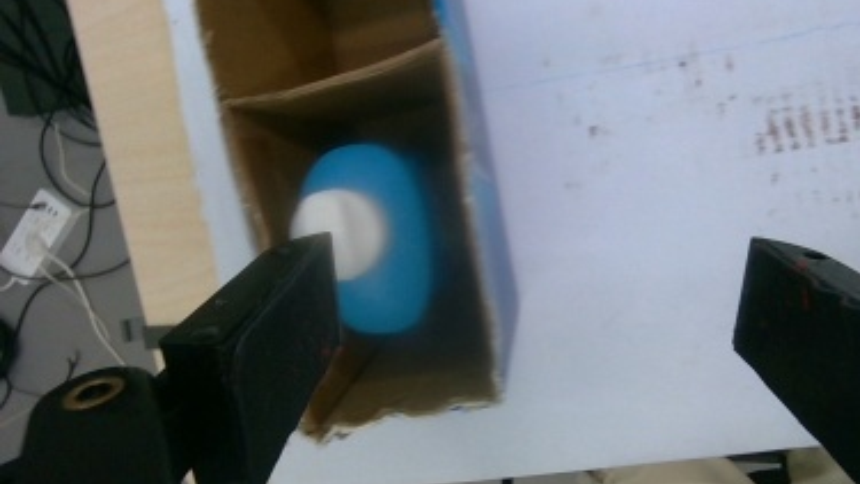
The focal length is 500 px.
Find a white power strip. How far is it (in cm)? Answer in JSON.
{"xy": [37, 235], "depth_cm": 117.4}
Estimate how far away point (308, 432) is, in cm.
22.5
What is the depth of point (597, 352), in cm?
37.7
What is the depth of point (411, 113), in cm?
34.9
